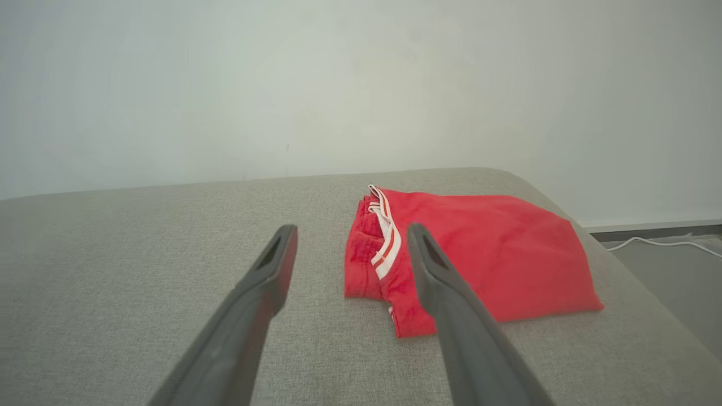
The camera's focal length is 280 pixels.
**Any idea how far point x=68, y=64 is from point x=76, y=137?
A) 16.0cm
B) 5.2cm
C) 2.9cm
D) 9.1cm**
A) 16.0cm

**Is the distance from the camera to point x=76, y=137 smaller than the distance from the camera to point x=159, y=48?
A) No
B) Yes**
A) No

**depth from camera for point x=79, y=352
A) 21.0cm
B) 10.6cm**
A) 21.0cm

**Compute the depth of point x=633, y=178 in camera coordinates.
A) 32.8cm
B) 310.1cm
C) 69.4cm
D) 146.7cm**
C) 69.4cm

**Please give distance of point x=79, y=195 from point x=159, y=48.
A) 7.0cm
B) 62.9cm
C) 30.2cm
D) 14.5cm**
C) 30.2cm

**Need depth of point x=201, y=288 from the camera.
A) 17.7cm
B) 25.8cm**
B) 25.8cm

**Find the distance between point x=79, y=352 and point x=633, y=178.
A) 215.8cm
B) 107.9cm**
B) 107.9cm

